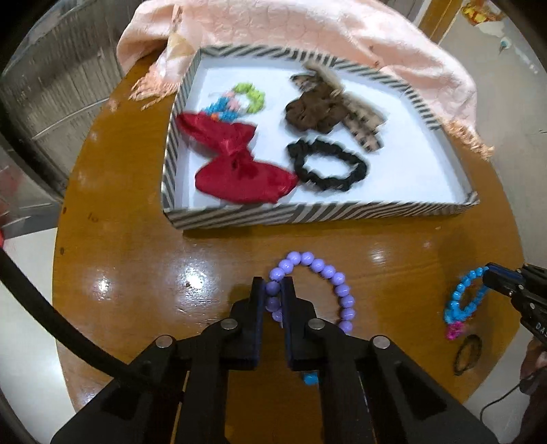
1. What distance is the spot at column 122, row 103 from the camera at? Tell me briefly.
Looks like 18 cm.
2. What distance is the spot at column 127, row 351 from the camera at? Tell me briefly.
Looks like 10 cm.
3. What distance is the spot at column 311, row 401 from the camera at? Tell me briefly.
Looks like 11 cm.
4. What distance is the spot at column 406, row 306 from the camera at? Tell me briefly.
Looks like 15 cm.
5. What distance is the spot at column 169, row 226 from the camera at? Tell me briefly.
Looks like 14 cm.
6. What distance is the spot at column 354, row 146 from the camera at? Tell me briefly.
Looks like 19 cm.
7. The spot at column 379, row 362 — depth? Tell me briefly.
5 cm from the camera.
